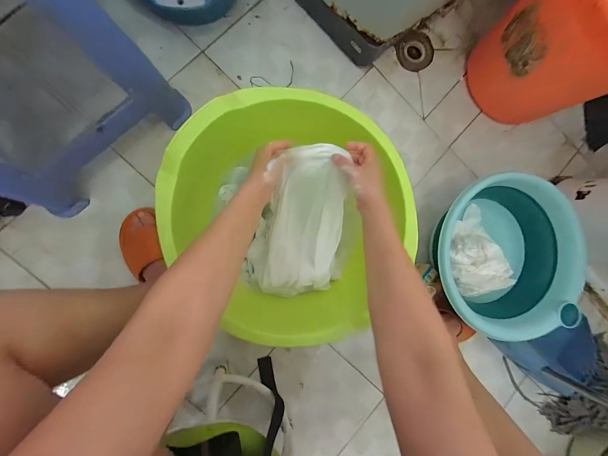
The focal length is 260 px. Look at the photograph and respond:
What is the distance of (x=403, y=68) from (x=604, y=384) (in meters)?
1.016

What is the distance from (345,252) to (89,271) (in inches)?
22.72

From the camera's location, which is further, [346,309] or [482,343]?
[482,343]

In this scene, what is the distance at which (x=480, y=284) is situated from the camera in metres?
0.590

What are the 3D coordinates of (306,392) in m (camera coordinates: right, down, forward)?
(0.005, 0.391, 0.606)

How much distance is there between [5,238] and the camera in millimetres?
528

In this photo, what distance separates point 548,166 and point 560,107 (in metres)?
0.185

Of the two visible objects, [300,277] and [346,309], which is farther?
[346,309]

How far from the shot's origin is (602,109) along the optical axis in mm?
717

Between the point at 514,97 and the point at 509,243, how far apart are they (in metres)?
0.376

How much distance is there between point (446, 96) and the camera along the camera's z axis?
691 millimetres

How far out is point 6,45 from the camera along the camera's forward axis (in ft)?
1.698

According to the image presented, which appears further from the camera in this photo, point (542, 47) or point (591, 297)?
point (591, 297)

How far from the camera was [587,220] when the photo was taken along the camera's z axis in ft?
2.406

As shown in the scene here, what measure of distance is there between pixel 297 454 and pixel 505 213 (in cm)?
77.8

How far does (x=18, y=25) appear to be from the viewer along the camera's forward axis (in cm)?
50.9

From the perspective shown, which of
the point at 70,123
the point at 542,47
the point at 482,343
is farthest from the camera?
the point at 482,343

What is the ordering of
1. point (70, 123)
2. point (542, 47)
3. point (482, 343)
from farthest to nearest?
1. point (482, 343)
2. point (70, 123)
3. point (542, 47)

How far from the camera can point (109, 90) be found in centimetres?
59.2

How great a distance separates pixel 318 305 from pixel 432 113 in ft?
1.933

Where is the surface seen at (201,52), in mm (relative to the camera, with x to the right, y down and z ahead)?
(-239, -407, 594)

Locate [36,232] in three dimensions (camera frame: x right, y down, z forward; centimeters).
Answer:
(-56.7, 1.0, 54.1)

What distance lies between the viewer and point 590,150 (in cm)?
74.9
